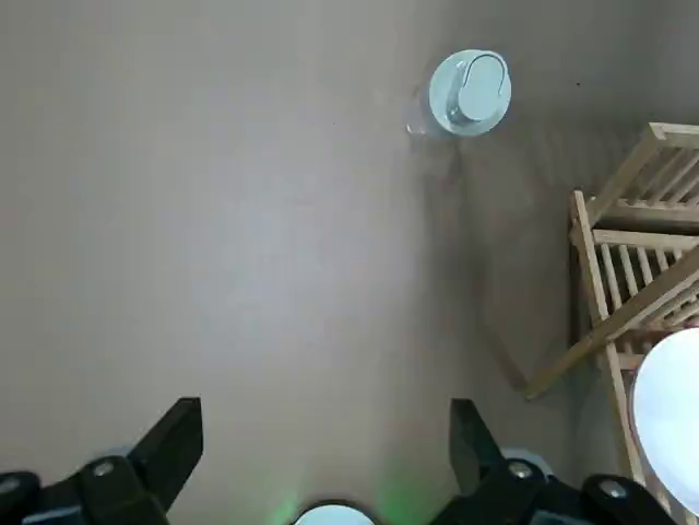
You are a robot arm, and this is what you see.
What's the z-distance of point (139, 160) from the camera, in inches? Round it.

21 inches

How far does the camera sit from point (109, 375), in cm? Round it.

63 centimetres

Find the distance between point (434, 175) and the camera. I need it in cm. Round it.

54 centimetres

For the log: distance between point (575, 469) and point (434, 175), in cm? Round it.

50 centimetres

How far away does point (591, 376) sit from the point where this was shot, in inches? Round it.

24 inches

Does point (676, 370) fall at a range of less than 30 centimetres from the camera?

no

